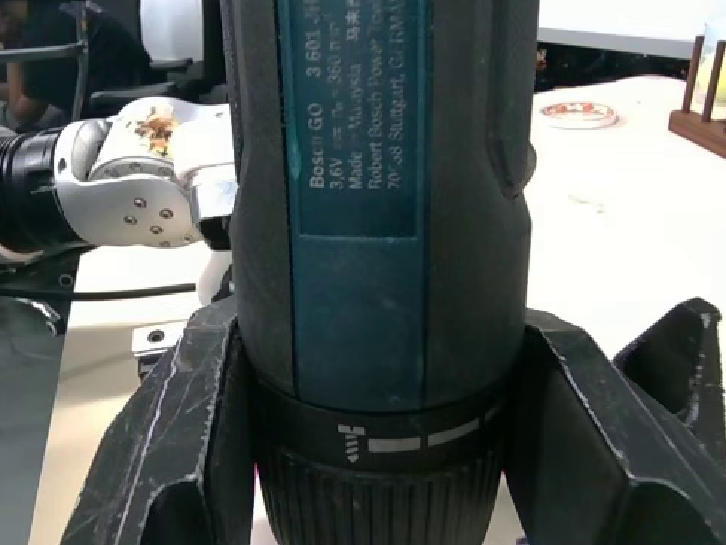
> Which object lies further away from the lens, the point at (509,11) or the point at (26,216)?
the point at (26,216)
